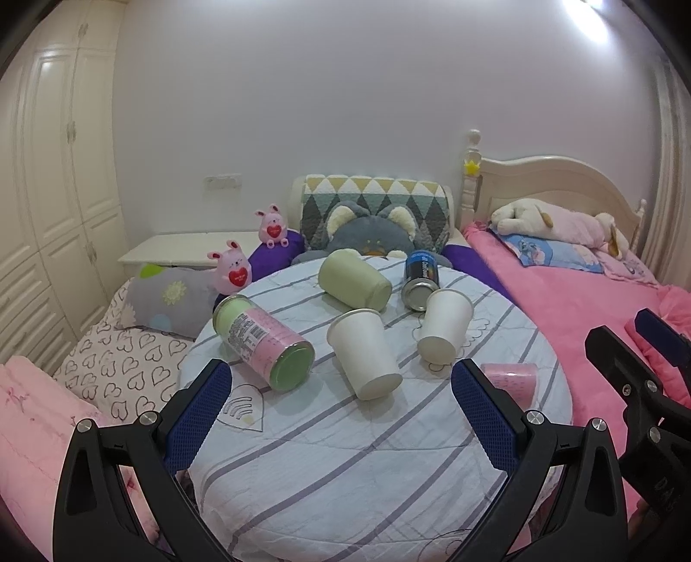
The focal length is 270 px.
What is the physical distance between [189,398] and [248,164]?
1.402 metres

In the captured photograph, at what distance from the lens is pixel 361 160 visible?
1182mm

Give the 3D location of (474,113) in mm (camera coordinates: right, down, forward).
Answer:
(652, -828, 974)

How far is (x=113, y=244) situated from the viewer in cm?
137.4

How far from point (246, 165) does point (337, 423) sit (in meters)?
1.344

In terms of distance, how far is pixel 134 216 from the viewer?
1439 millimetres

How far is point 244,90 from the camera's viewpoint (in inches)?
40.19

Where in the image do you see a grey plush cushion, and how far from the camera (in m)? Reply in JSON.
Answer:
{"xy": [372, 236], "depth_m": 1.005}

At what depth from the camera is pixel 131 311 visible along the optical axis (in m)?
0.949

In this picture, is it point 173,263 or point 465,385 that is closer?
point 465,385

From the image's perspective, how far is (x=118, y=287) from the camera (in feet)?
4.747

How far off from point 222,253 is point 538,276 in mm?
1091

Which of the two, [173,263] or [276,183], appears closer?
[173,263]

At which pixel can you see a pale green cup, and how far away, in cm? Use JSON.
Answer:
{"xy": [354, 279], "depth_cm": 40.3}

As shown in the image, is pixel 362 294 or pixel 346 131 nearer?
pixel 362 294

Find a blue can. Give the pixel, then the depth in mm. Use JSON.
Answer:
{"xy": [421, 279], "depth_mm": 397}

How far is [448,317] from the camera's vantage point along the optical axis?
31.8cm

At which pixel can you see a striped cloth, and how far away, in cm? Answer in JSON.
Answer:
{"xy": [346, 454], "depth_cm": 21.8}

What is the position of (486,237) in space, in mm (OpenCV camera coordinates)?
(707, -225, 1135)

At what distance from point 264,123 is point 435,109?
2.734ft

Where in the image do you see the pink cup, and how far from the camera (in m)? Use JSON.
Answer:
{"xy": [516, 383], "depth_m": 0.219}

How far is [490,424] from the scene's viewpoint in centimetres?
7.2

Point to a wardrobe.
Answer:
(52, 173)
